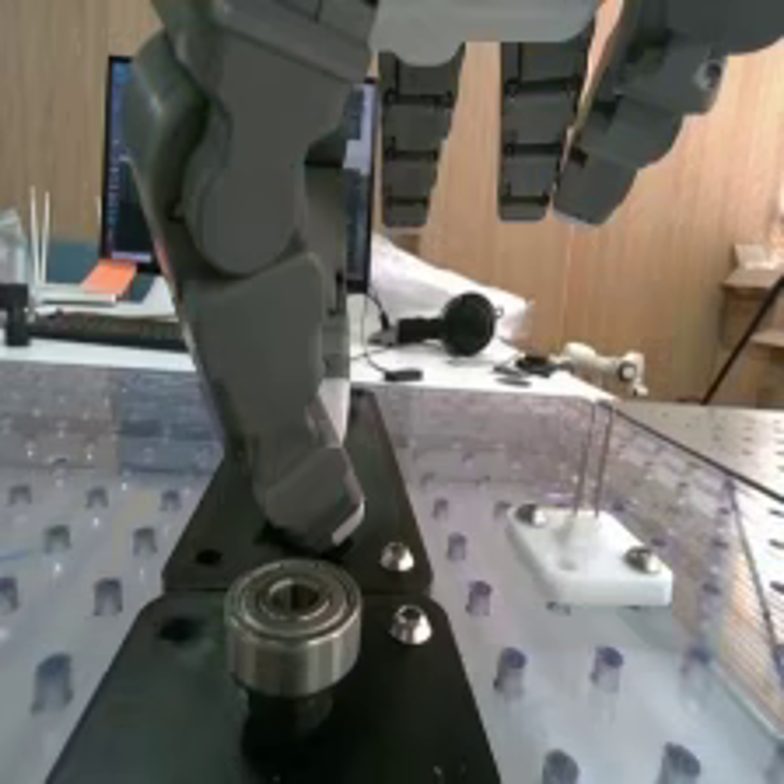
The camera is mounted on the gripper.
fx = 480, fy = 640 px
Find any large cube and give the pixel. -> Not in this picture.
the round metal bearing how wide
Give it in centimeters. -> 2.2
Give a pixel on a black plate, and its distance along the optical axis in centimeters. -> x=411, y=701, 8.8 cm
